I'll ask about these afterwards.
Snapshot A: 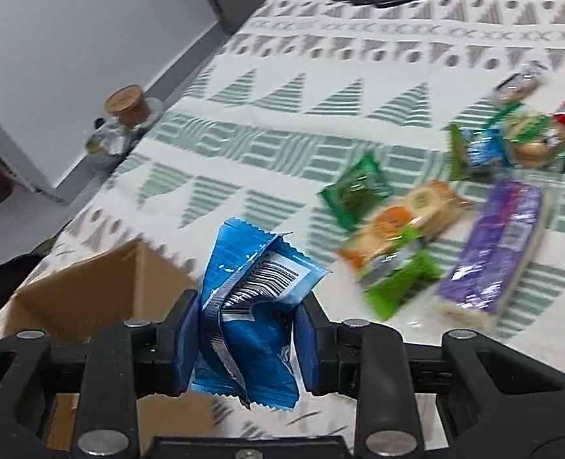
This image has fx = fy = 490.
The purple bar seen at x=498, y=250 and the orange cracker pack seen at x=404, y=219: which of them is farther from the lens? The orange cracker pack
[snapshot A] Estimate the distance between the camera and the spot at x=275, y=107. 22.4 inches
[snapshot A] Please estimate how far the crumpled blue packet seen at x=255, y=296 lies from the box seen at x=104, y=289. 11.8 inches
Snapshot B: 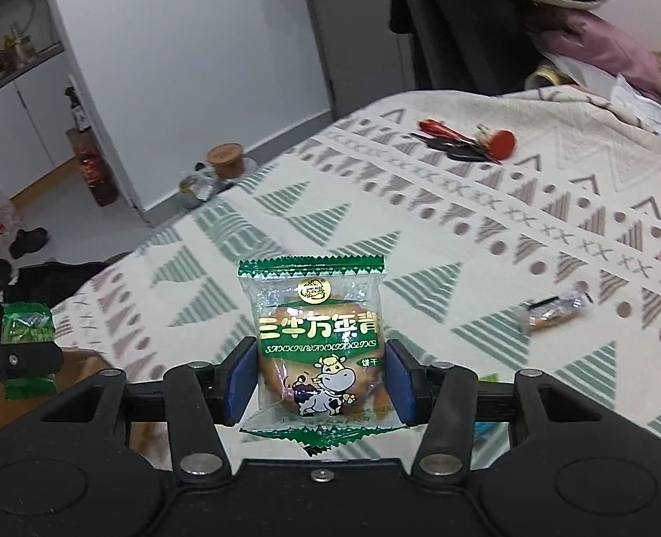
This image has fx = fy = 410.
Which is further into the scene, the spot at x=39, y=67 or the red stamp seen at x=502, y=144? The spot at x=39, y=67
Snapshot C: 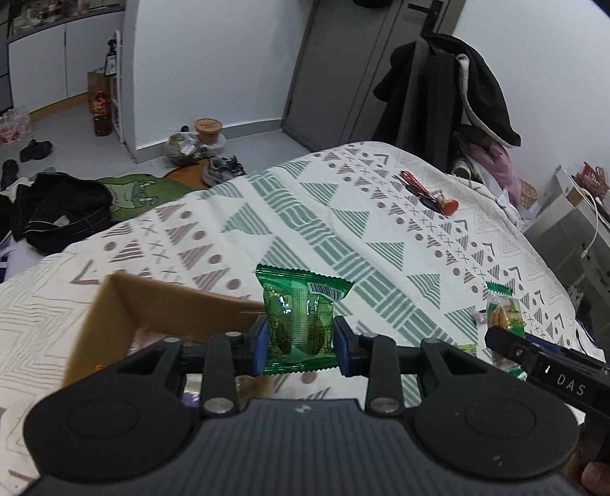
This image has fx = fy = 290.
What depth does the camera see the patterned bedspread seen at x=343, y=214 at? 18.7 inches
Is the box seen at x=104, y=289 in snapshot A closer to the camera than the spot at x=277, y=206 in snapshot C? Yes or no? Yes
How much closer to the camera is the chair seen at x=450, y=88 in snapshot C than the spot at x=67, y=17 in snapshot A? 30.9 inches
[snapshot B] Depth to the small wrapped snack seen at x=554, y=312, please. 11.3 inches
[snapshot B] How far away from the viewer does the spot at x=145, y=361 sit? 14.4 inches
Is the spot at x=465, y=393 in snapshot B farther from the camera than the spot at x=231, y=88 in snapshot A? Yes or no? No
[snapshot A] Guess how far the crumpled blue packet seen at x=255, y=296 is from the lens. 5.1 inches
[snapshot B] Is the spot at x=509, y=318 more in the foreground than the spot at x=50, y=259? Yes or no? Yes
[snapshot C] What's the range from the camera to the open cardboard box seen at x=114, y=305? 8.6 inches
